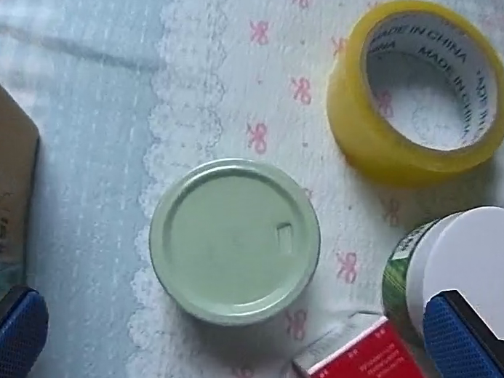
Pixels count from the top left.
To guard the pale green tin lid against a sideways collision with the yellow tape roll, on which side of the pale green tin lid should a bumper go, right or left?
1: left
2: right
2
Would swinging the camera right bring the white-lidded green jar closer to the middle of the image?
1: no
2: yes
2
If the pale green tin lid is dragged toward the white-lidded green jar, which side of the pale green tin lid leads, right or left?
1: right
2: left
1
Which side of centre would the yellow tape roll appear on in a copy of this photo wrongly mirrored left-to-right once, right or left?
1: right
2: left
2
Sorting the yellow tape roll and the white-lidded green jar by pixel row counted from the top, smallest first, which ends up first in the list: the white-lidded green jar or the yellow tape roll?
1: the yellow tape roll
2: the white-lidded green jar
1
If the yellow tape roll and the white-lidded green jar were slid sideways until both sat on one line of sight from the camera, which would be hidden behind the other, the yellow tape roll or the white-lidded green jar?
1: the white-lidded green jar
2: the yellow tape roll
2
